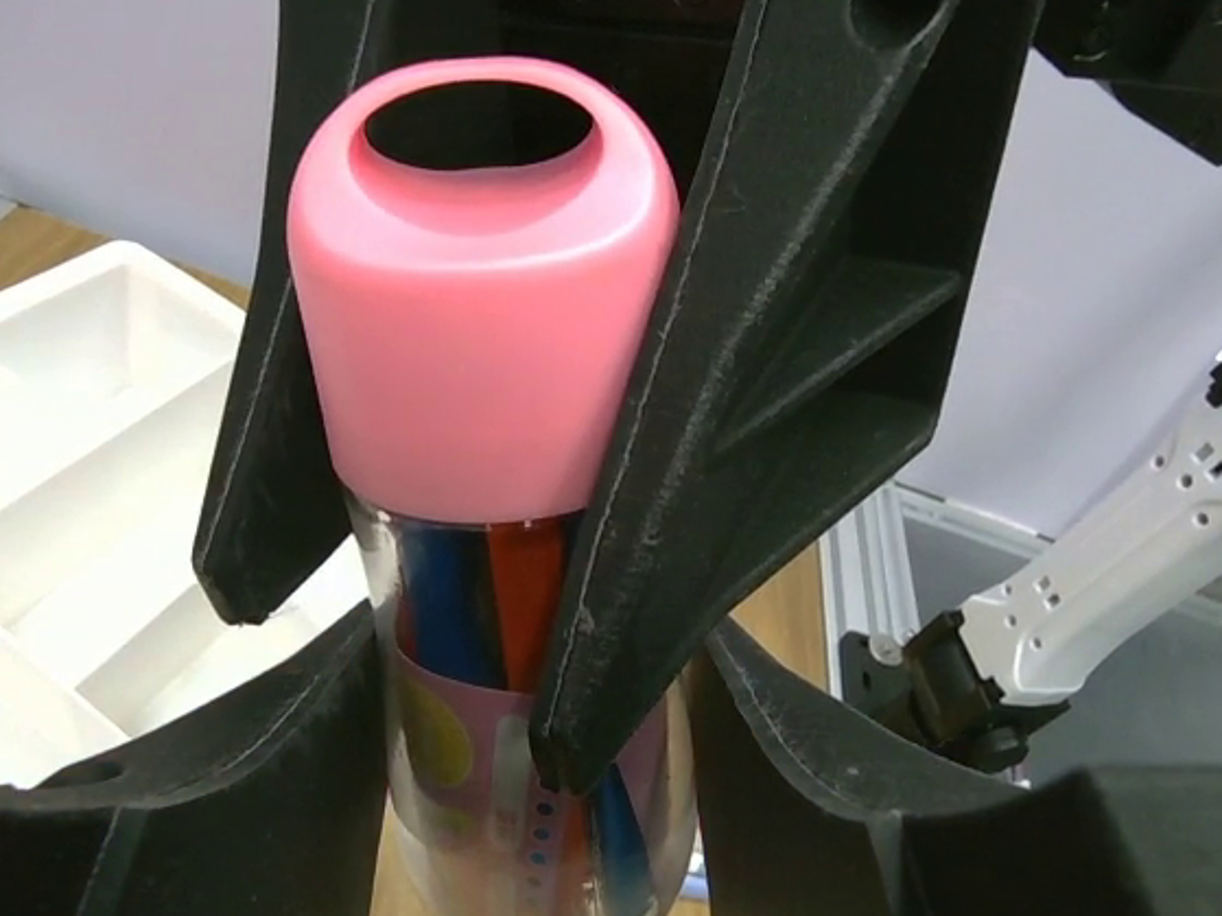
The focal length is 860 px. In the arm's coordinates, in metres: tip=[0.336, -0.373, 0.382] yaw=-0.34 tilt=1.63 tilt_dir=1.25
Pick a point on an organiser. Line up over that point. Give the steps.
Organiser: pixel (49, 628)
Spot straight below the gripper: (546, 614)
Offset right in the image ≈ -0.125 m
Offset up in the image ≈ 0.068 m
Image right, in the arm's axes = (cos(yaw), sin(yaw)) = (cos(-0.34), sin(-0.34)) = (0.943, -0.333)
Image up, in the arm's axes = (-sin(yaw), cos(yaw)) = (0.333, 0.943)
Move = offset right × image right + offset up × image up = -0.125 × (0.943, -0.333) + 0.068 × (0.333, 0.943) = (-0.095, 0.106) m
Target = tip + move = (0.336, -0.373) + (-0.095, 0.106) = (0.241, -0.267) m
Distance to move = √((-0.095)² + 0.106²) = 0.142 m
Already lined up (within 0.02 m)? 0.142 ≥ 0.02, so no
